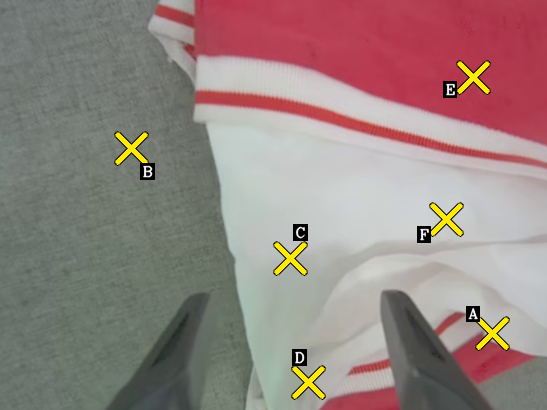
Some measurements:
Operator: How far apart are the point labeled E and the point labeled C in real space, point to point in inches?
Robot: 3.9
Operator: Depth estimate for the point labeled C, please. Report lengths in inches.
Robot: 5.9
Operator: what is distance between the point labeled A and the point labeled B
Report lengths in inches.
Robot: 6.2
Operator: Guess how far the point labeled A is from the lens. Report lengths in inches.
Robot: 6.2
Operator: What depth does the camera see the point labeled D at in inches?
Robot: 5.9
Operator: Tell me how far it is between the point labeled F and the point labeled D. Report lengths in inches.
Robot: 3.2
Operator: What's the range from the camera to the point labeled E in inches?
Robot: 6.2
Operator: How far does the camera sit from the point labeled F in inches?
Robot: 6.0
